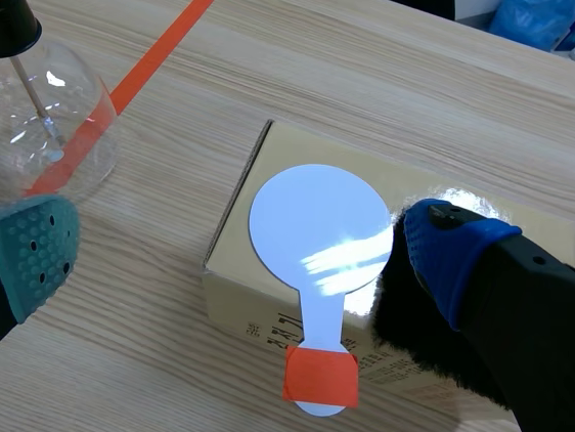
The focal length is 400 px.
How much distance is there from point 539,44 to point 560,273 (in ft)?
6.166

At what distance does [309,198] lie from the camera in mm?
199

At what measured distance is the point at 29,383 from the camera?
0.237m

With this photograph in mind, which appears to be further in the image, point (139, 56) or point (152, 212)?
point (139, 56)

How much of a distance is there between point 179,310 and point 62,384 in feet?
0.262

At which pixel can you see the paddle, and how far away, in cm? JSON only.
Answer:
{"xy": [317, 225], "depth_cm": 19.2}

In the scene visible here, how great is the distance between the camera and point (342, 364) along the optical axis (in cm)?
16.5

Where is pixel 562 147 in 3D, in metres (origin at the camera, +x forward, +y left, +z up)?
(0.393, -0.270, 0.067)

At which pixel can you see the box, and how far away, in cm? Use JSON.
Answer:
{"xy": [286, 148], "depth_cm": 21.3}

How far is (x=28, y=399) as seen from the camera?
234mm

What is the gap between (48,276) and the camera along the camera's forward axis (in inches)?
3.72

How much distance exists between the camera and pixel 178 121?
344 millimetres

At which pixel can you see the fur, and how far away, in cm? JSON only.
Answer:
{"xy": [404, 318], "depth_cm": 17.5}

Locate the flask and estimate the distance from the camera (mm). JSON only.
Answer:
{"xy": [26, 112], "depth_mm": 224}

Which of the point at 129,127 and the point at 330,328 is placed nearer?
the point at 330,328

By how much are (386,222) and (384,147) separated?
179mm

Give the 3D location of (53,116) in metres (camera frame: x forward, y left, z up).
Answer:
(0.234, 0.141, 0.060)

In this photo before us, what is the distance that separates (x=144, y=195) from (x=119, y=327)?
100 mm

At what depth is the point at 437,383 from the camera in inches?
7.89

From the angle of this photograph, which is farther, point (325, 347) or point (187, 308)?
point (187, 308)

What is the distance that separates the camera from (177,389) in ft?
0.811
